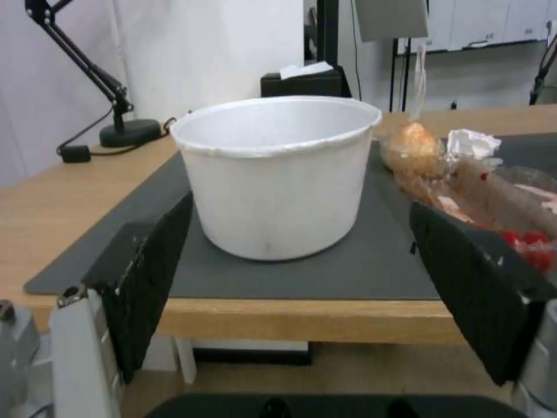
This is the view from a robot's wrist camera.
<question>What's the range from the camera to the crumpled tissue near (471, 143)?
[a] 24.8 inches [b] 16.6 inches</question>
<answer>b</answer>
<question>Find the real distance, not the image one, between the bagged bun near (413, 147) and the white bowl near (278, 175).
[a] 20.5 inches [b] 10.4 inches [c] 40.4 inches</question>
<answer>b</answer>
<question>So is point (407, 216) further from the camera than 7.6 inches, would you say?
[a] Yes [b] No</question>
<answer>a</answer>
